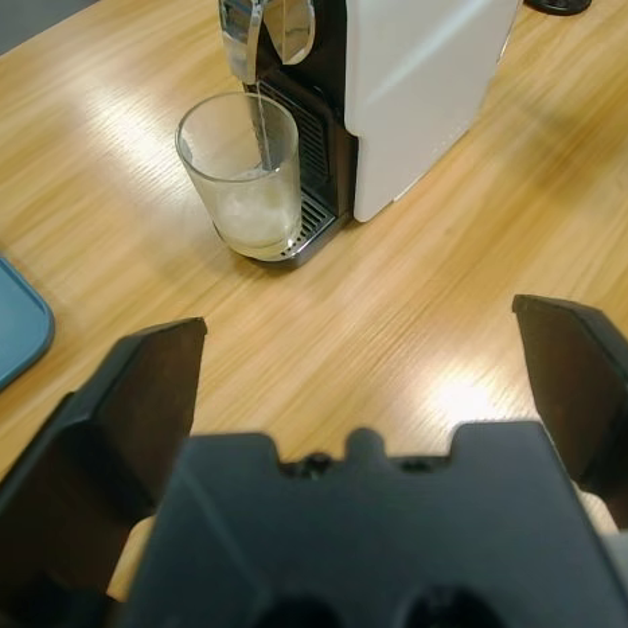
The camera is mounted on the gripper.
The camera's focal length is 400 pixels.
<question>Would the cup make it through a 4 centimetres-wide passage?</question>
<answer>no</answer>
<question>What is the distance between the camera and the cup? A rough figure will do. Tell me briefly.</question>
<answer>Looking through the camera, the cup is about 28 centimetres away.</answer>
